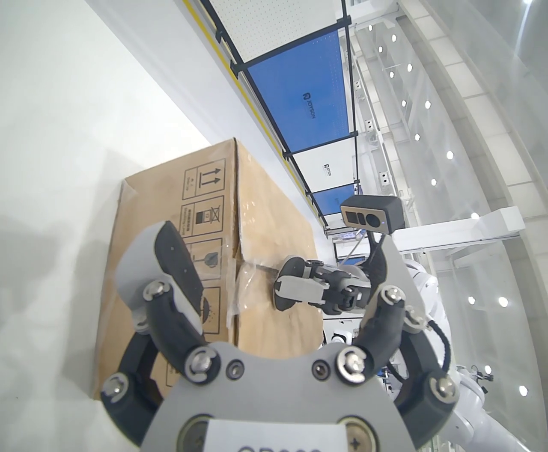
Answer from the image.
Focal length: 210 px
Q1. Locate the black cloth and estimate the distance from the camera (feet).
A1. black cloth not visible

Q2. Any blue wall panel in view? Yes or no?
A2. yes

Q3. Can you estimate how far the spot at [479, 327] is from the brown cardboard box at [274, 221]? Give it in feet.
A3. 27.0 ft

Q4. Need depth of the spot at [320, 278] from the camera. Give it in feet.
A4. 0.7 ft

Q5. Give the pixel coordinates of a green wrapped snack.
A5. no green wrapped snack visible

